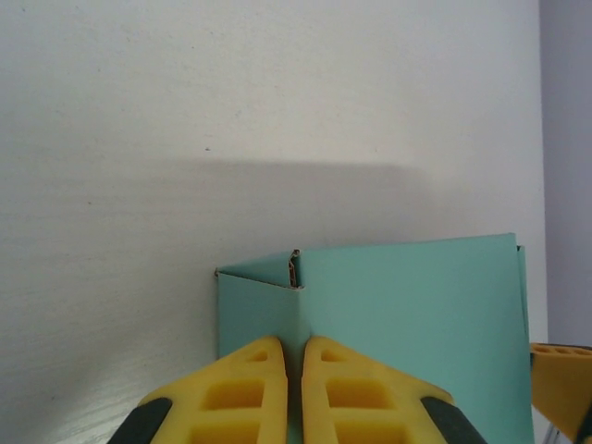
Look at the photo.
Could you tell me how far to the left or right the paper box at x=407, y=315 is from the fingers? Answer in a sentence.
The left/right displacement of the paper box at x=407, y=315 relative to the tool tip is 3.2 centimetres to the right.

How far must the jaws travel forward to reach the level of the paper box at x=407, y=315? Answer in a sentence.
To be level with the paper box at x=407, y=315, the gripper must still advance 1.8 centimetres.

